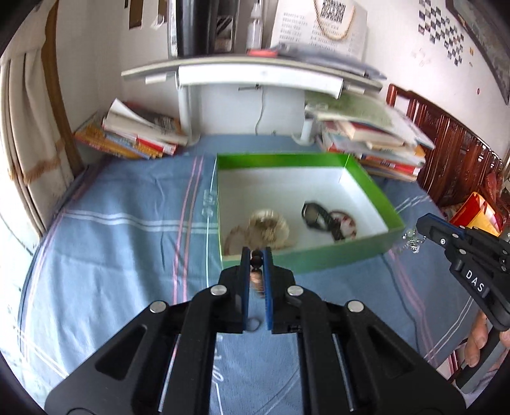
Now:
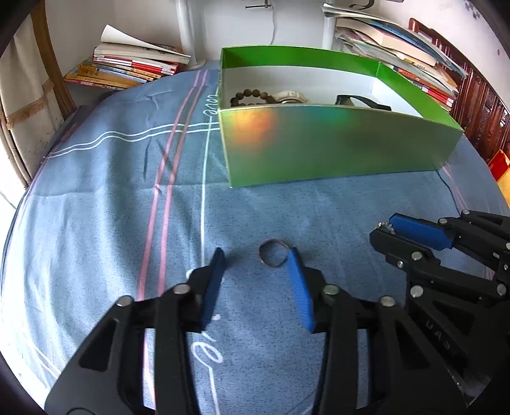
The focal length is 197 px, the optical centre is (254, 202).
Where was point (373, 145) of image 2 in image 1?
[317, 260]
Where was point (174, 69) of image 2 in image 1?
[173, 149]
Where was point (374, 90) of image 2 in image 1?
[342, 179]
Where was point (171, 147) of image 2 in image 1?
[181, 245]
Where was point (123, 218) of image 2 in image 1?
[153, 297]
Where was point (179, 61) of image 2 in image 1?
[178, 142]
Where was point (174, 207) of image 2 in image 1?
[189, 293]
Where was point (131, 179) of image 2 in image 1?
[154, 267]
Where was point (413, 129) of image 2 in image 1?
[349, 246]
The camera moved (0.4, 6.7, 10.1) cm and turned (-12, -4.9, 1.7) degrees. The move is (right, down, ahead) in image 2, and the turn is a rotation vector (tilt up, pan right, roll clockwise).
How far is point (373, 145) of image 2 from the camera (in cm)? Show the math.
In image 1: (317, 260)
Lens distortion: too large to triangulate
Depth ≈ 13.4 cm
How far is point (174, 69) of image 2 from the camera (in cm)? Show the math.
In image 1: (173, 149)
Lens distortion: too large to triangulate
Depth ≈ 32.2 cm
